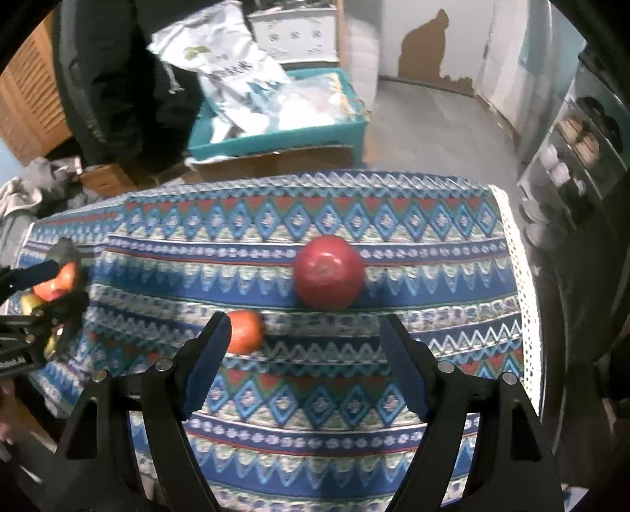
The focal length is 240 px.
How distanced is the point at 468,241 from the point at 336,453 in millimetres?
284

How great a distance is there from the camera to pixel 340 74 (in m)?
0.483

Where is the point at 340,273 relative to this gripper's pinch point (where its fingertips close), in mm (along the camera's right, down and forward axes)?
(30, -21, 80)

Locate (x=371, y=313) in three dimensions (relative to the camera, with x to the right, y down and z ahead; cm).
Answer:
(7.1, 6.2, 24.6)

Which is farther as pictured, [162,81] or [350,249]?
[162,81]

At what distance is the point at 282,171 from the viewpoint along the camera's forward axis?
0.487 meters

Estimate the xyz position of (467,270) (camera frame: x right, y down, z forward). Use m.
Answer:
(0.193, 0.019, 0.242)

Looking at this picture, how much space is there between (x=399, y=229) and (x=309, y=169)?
279mm

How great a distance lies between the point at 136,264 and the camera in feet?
0.918

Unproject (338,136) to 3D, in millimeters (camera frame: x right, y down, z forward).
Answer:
(63, -223, 417)

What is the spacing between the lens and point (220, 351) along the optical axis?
0.319 ft

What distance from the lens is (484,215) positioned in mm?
255

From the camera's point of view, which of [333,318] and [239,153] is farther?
[239,153]

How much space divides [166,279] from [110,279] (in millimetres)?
98

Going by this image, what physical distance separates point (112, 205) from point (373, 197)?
1.454ft

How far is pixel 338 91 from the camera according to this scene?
0.349m

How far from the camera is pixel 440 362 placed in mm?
72

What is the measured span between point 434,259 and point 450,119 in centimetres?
116.1

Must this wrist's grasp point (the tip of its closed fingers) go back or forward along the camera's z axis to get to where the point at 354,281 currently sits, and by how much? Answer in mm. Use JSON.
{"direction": "forward", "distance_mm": 84}

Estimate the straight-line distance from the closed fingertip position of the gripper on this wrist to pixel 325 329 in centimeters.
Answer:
12.4

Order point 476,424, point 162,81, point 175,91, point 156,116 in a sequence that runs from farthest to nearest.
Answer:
point 156,116 > point 162,81 > point 175,91 > point 476,424

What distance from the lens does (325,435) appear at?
0.187 meters

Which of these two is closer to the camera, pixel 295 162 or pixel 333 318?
pixel 333 318

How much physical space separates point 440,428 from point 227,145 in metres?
0.481

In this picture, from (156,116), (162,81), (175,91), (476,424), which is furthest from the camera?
(156,116)

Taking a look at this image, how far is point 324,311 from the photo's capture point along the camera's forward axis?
25.3 cm

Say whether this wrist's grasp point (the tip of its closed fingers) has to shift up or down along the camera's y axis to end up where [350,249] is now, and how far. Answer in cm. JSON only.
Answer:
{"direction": "up", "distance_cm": 4.1}
